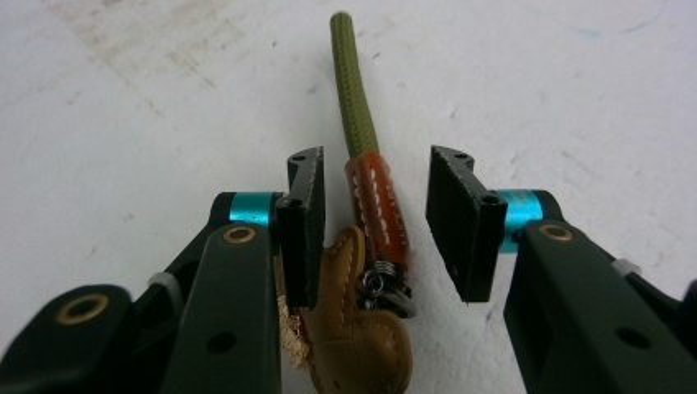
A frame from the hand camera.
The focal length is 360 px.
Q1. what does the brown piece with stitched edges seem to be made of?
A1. it looks like leather.

Q2. Need depth of the key strap at (373, 192) from the camera. (in cm)
A2. 9.4 centimetres

Q3. What is the direct line distance between the point at (226, 164) and the key strap at (373, 192)? (in cm)
A3. 6.1 centimetres

Q4. Now determine: the point at (280, 20) or the point at (375, 123), which is farther from the camera?
A4. the point at (280, 20)

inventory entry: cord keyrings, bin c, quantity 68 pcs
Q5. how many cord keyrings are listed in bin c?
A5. the entry lists 68 pcs.

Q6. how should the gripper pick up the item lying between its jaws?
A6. close the jaws gently around the stitched reddish-brown sleeve and lift it slowly, since the rest may dangle.

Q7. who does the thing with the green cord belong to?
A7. can't tell from the photo

